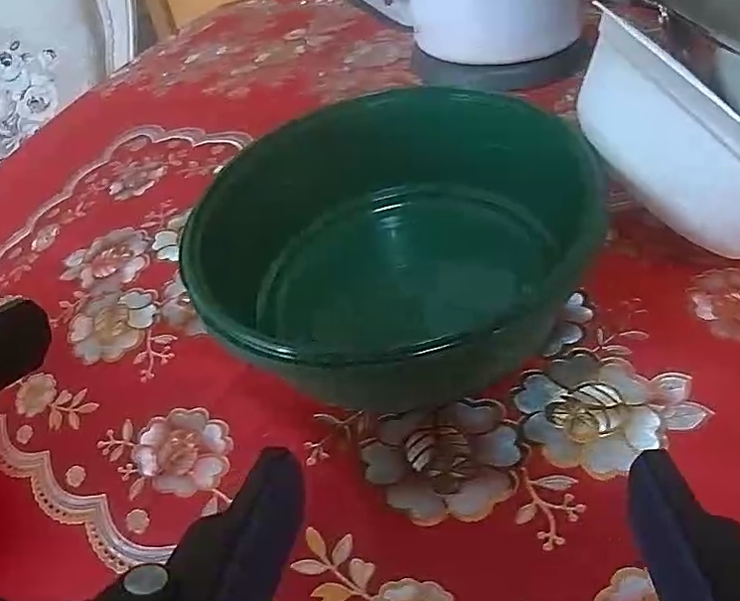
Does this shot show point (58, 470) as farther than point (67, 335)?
No

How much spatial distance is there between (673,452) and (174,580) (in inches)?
7.19

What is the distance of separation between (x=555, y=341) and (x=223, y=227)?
15.1cm

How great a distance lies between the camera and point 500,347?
192 millimetres

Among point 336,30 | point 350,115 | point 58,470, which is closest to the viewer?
point 58,470

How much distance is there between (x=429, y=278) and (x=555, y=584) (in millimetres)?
152

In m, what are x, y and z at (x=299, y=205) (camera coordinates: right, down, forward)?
(-0.036, -0.047, 0.305)

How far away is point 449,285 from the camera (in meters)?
0.281

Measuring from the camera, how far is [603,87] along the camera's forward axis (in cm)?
22.0

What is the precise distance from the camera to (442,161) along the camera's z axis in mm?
302

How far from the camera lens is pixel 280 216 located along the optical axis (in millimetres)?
298

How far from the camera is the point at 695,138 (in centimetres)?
18.6

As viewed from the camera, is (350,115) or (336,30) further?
(336,30)

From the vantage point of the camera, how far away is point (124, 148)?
1.530 ft

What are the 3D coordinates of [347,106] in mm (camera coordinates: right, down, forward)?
(-13, -96, 297)

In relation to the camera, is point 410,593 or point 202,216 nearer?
point 410,593

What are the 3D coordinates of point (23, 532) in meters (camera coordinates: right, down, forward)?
(-0.164, 0.104, 0.237)

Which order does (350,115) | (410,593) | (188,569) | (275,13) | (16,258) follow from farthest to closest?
(275,13), (16,258), (350,115), (410,593), (188,569)

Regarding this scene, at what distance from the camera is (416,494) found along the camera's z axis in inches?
8.41

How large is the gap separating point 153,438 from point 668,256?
25.0 centimetres

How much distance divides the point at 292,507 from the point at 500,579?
10.9cm

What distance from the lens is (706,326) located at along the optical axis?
9.11 inches

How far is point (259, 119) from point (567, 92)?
22.1cm
